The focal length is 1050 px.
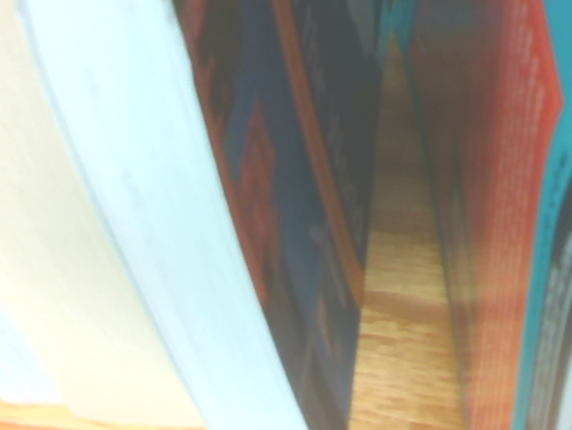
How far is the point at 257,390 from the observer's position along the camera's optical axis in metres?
0.18

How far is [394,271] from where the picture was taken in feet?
0.80

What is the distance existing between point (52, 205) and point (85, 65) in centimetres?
4.3

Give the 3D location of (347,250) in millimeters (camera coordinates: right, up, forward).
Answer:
(13, -8, 224)

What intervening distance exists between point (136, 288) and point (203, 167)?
1.26 inches

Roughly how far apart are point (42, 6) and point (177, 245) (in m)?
0.05

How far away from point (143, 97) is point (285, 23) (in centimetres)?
5.1

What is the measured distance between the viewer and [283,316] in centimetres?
17.3

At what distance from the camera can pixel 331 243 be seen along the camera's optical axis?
208 mm

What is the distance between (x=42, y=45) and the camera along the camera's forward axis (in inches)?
4.65

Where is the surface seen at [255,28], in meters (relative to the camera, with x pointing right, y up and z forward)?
(-0.004, 0.027, 0.150)

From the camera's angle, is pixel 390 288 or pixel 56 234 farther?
pixel 390 288

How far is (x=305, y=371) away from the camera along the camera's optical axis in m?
0.19

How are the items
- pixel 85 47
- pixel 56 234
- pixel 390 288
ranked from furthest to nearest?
pixel 390 288 > pixel 56 234 > pixel 85 47

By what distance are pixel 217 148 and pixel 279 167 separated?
0.04 metres

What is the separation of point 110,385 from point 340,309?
0.05 metres

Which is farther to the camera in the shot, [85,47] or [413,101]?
[413,101]

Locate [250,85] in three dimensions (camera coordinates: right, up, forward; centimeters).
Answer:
(-0.5, 1.8, 14.9)

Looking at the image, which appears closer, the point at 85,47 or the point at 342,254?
the point at 85,47

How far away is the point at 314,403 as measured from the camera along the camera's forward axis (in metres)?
0.19

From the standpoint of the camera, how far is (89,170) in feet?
0.45

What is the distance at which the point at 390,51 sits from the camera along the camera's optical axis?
0.28 metres

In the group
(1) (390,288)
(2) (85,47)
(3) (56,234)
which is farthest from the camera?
(1) (390,288)
